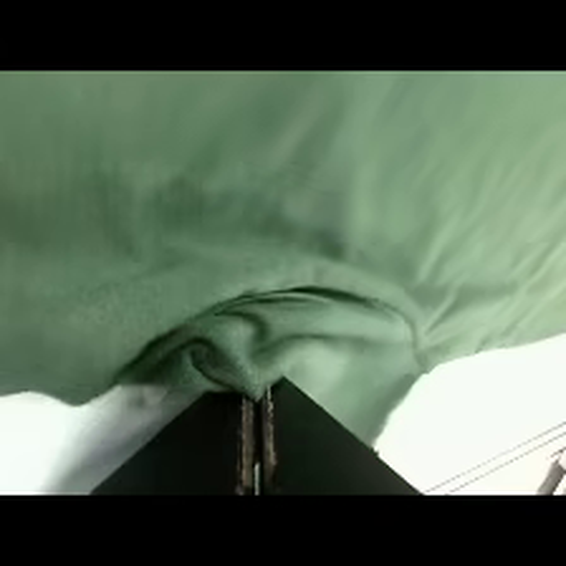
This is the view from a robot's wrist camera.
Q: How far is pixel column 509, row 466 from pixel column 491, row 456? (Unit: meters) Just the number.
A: 0.051
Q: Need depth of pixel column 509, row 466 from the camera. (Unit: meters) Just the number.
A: 0.481
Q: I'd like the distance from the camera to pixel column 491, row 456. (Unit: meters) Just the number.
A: 0.443
